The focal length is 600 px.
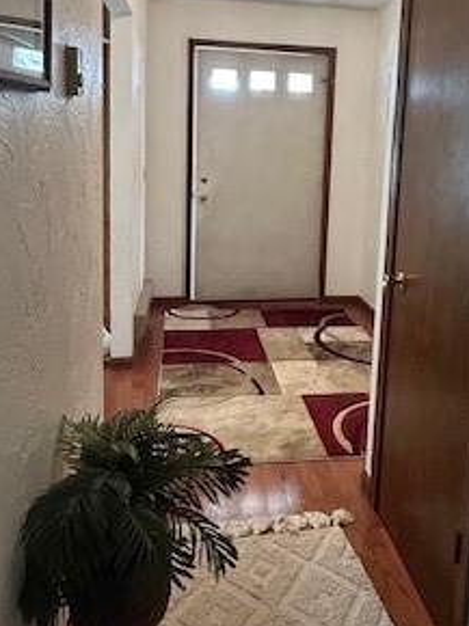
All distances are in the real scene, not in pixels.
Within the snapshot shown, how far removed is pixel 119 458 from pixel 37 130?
27.4 inches

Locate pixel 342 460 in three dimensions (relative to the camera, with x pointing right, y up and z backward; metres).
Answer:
(0.46, -0.59, -2.60)

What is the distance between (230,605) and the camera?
189cm

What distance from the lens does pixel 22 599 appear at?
120cm

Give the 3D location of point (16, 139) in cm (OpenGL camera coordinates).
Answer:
(-38, 31, -103)

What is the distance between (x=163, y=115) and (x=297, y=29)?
1168 millimetres

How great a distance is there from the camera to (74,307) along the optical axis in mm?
1633

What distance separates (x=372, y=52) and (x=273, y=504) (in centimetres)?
335

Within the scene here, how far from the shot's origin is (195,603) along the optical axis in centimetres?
190

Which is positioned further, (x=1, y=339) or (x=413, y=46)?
(x=413, y=46)

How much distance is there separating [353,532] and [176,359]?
5.47 feet

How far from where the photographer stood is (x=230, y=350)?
147 inches

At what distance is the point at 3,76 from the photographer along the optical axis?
2.82ft

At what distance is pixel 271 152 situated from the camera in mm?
4332

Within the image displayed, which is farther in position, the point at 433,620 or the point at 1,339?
the point at 433,620

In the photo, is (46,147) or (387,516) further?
(387,516)

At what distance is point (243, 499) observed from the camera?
235cm

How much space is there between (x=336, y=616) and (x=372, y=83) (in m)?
3.62

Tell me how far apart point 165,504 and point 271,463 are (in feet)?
4.31

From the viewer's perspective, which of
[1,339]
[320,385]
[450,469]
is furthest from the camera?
[320,385]

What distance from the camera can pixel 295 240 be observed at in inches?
180

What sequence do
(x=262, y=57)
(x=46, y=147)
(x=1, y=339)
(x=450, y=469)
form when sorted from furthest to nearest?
(x=262, y=57) → (x=450, y=469) → (x=46, y=147) → (x=1, y=339)

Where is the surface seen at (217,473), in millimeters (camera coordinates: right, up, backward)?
(-32, -331, -1365)
